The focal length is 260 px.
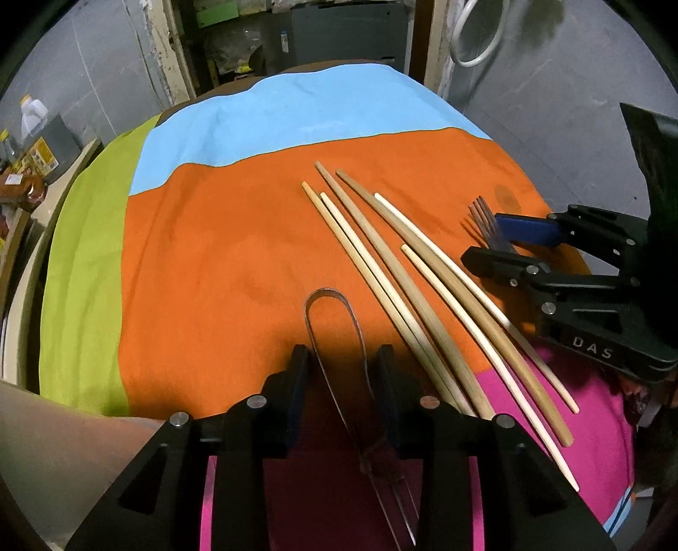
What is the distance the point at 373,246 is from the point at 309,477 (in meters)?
0.125

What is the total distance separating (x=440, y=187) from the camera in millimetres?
169

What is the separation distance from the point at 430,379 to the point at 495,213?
129 millimetres

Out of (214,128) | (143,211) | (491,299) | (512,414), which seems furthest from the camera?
(214,128)

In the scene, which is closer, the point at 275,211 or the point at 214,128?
the point at 275,211

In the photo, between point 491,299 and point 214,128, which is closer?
point 491,299

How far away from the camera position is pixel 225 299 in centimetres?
13.1

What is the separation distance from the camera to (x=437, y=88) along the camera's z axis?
1.969 ft

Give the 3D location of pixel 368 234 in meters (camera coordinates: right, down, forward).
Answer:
(0.016, -0.029, 0.146)

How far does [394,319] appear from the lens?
12.6 centimetres

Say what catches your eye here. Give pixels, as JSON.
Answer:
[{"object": "blue band", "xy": [296, 115]}, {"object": "green band", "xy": [84, 254]}]

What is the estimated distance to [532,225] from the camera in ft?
0.449

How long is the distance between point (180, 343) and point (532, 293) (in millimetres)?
185

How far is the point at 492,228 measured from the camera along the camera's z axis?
0.150m

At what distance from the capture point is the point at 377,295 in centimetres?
13.3

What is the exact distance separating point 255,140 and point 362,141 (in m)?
0.091

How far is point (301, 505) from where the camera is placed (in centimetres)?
8.7

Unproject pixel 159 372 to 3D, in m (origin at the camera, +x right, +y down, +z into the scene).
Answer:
(-0.101, 0.048, 0.114)
